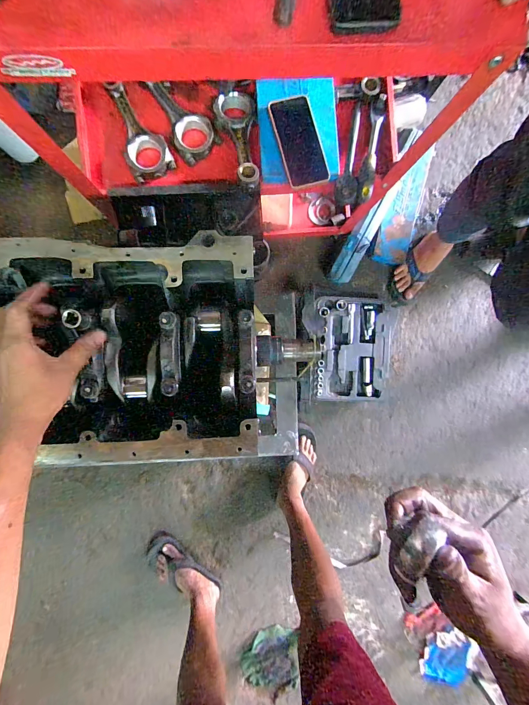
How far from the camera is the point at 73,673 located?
3.402 feet

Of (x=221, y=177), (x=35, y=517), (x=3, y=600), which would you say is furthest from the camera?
(x=35, y=517)

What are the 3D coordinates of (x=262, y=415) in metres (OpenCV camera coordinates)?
(-0.004, 0.144, 0.732)

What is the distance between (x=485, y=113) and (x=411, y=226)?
493mm

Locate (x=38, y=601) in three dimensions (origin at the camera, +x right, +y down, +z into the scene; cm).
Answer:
(-72.4, 79.6, 102.4)

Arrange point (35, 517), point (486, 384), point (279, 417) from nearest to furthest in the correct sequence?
point (279, 417), point (35, 517), point (486, 384)

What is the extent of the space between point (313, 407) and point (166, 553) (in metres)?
0.681

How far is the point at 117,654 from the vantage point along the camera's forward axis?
1052 millimetres

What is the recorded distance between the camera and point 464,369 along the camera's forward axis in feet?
3.719

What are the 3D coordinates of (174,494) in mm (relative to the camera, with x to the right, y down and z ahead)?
(-297, 472, 1062)

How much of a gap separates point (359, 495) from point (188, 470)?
58.7cm

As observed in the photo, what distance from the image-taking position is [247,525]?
109.3 cm

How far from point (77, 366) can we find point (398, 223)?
3.399 ft

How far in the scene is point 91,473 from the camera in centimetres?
104.5

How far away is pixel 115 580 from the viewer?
106.8 cm

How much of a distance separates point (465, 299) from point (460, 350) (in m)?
0.182

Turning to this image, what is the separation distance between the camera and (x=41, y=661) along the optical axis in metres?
1.023

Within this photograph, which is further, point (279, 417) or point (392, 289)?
point (392, 289)

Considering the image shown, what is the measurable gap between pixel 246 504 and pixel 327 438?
0.356m

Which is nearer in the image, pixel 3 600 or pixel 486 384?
pixel 3 600

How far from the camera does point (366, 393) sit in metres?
1.052

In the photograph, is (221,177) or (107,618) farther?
(107,618)

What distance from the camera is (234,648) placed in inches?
42.73
